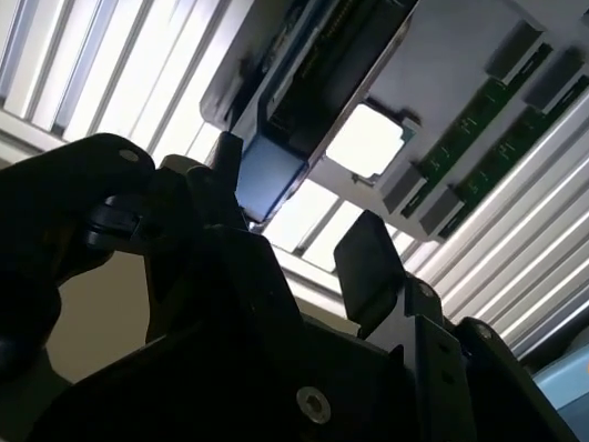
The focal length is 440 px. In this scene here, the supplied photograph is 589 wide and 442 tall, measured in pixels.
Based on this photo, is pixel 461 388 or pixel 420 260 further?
pixel 420 260

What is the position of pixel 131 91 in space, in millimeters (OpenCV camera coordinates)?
(-108, -86, 284)

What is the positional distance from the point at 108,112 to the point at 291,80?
7.83 inches

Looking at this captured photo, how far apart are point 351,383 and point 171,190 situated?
0.060 meters

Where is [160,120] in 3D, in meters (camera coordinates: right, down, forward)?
(-0.092, -0.069, 0.295)

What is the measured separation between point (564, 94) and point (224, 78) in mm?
213

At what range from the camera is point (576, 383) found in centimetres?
40.3

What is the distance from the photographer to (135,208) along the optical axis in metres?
0.095

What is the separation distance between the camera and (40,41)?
0.265 metres

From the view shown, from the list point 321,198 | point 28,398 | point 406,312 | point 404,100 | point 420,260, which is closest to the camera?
point 28,398

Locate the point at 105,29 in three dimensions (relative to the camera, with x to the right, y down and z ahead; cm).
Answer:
(-11.7, -11.9, 26.3)

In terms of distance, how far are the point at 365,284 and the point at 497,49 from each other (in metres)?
0.222

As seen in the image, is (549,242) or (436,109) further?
(549,242)

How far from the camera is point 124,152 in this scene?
0.331 ft

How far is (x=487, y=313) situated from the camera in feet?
1.338

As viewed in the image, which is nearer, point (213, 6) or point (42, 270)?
point (42, 270)

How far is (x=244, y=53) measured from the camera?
27.2 cm

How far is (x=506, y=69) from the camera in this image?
268 millimetres

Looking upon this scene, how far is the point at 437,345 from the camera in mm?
92

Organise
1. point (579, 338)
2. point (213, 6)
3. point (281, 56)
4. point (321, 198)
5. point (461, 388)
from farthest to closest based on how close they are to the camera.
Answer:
point (579, 338) → point (321, 198) → point (213, 6) → point (281, 56) → point (461, 388)

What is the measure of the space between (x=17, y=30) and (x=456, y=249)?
13.92 inches

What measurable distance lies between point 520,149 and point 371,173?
9.8 centimetres

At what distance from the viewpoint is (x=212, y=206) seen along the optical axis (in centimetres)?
10.4
